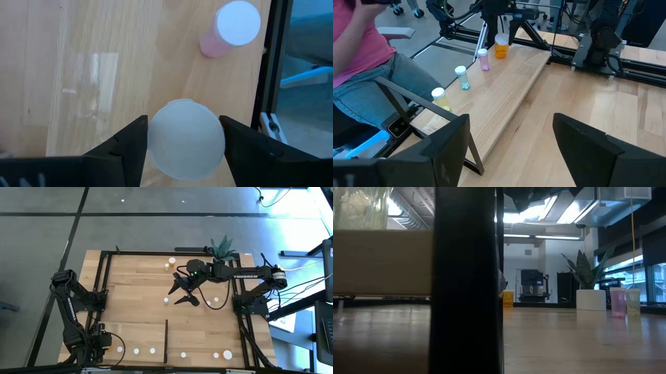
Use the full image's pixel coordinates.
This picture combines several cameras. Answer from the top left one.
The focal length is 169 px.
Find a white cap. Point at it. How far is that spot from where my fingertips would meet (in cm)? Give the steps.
Where the fingertips would meet: at (183, 124), depth ~ 11.0 cm
White cap: at (185, 139), depth ~ 9.3 cm
Ahead = object depth - fingertip depth = 9.3 - 11.0 = -1.7 cm
Right of the fingertips ~ 0.0 cm
Down from the fingertips ~ 0.6 cm
Distance = sqrt(ahead**2 + right**2 + down**2) = sqrt((-1.7)**2 + 0.0**2 + 0.6**2) = 1.8 cm
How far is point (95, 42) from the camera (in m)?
0.158
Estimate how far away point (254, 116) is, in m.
0.203
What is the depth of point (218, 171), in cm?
17.3
